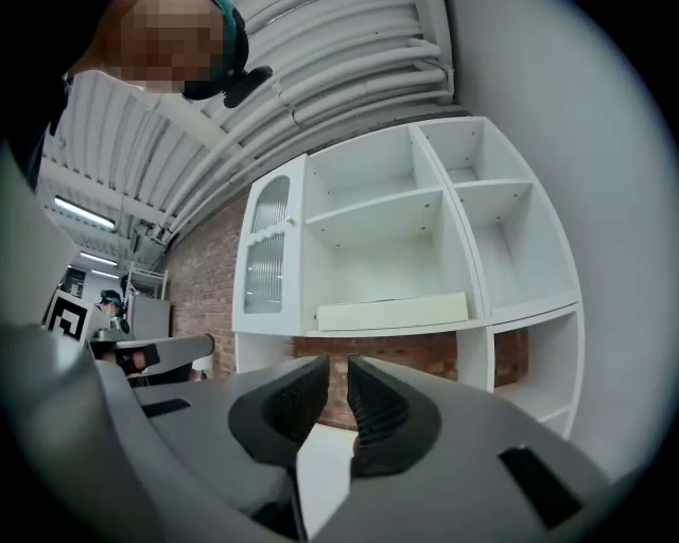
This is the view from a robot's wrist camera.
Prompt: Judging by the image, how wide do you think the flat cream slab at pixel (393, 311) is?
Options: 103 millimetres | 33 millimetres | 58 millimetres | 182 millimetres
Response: 58 millimetres

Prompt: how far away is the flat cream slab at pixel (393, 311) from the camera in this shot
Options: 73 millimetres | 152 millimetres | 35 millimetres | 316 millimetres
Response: 316 millimetres

